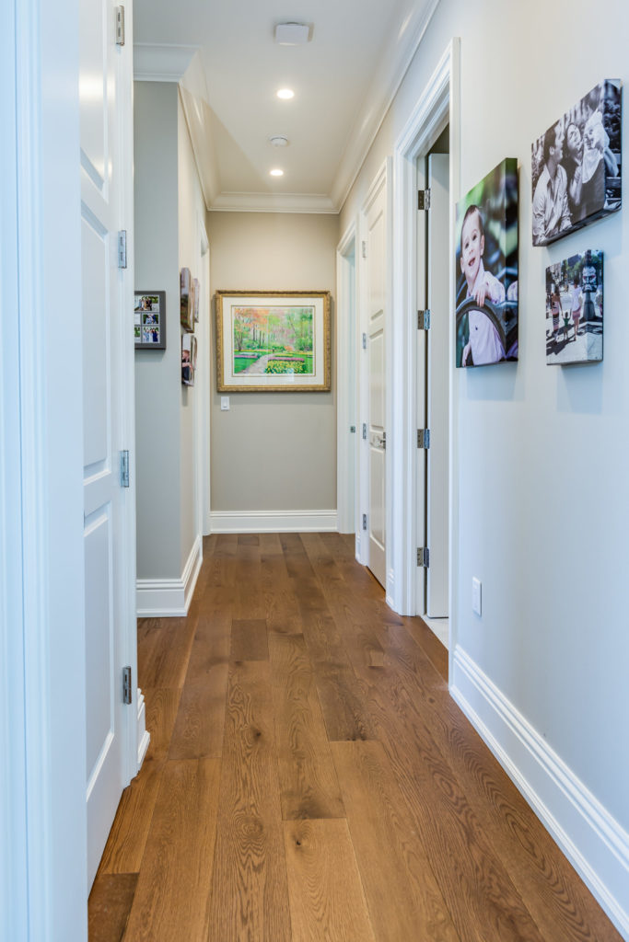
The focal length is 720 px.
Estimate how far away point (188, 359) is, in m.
3.859
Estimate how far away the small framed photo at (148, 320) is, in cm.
348.0
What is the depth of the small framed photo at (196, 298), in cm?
452.0
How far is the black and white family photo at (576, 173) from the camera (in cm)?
150.6
